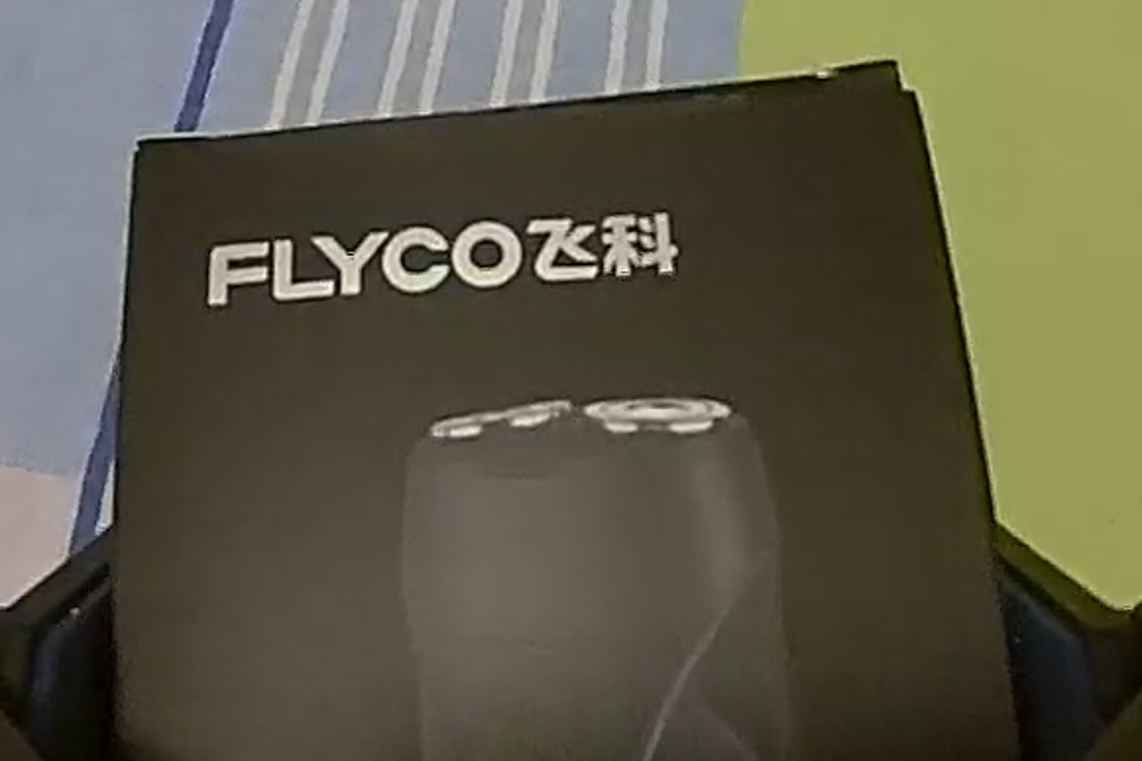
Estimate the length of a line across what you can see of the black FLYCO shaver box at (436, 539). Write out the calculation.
Physical span: about 7.6 cm
Opposite edges: (119, 572), (985, 482)
Span in pixels = sqrt((985 - 119)^2 + (572 - 482)^2) = 871 px
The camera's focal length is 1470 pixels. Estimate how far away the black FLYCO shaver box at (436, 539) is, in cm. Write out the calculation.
Depth = focal length * physical span / span in pixels = 1470 * 7.6 / 871 = 12.8 cm
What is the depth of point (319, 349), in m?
0.13
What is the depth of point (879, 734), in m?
0.11
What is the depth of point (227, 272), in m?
0.13
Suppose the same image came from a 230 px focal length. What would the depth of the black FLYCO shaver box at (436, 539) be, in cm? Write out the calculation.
Depth = focal length * physical span / span in pixels = 230 * 7.6 / 871 = 2.0 cm
